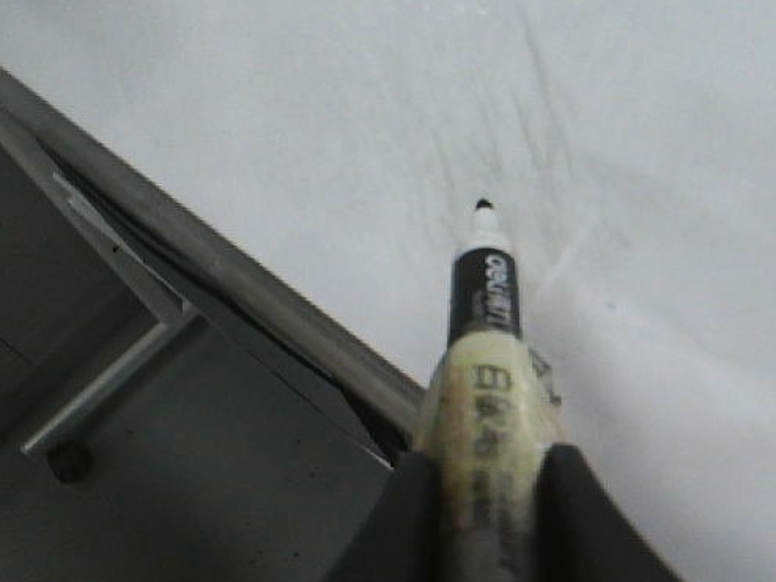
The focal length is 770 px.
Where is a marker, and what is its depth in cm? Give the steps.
Position in the image: (488, 425)
Endpoints: (414, 446), (548, 446)
Span in pixels = 548 - 414 = 134 px
Real span ~ 2.1 cm
Distance from the camera = focal length * real span / span in pixels = 770 * 2.1 / 134 = 12.1 cm
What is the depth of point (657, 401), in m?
0.235
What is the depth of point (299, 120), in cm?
29.6
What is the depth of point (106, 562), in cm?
116.7
